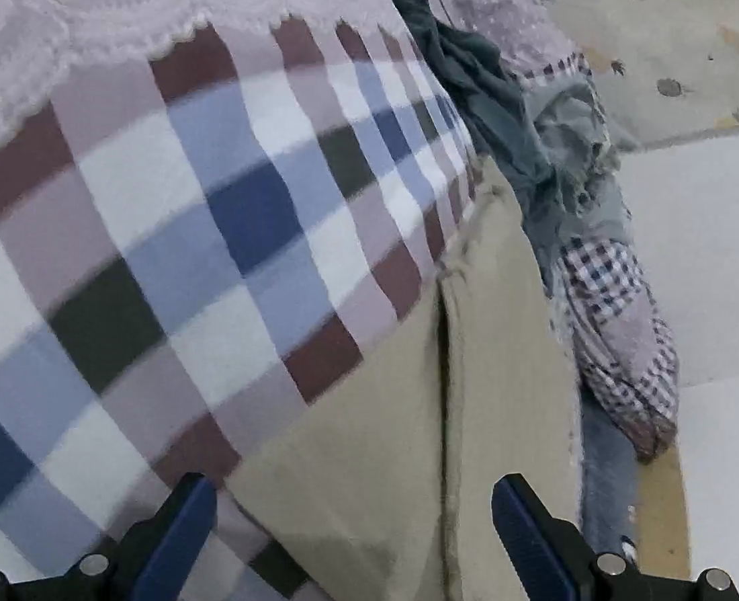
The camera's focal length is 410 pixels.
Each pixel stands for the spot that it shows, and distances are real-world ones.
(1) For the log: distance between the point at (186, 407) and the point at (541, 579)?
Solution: 9.7cm
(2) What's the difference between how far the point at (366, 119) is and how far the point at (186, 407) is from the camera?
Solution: 6.2cm
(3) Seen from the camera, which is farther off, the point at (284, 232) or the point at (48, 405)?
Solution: the point at (284, 232)
